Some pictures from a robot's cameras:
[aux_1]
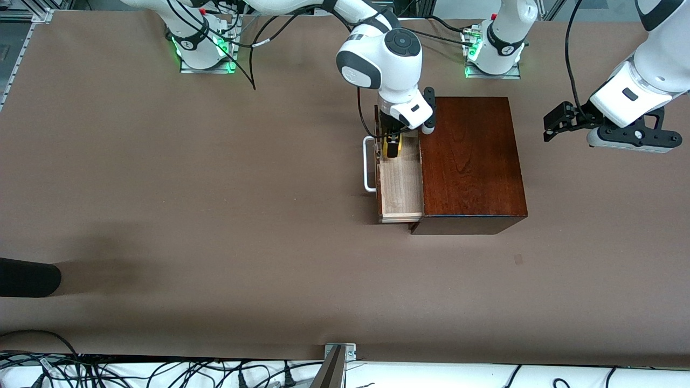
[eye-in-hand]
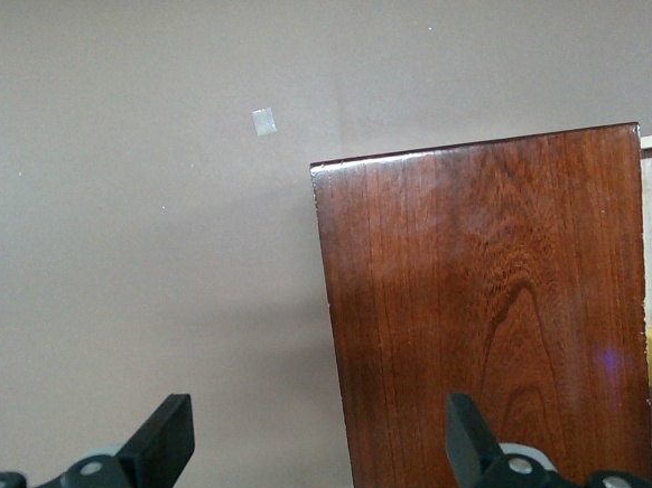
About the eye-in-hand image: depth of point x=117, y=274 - 56 centimetres.
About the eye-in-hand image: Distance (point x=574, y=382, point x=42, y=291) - 62 centimetres.
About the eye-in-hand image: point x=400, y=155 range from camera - 34 centimetres.
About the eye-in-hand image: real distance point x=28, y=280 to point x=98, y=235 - 11 centimetres.
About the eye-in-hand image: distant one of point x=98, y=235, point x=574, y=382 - Point x=98, y=235.
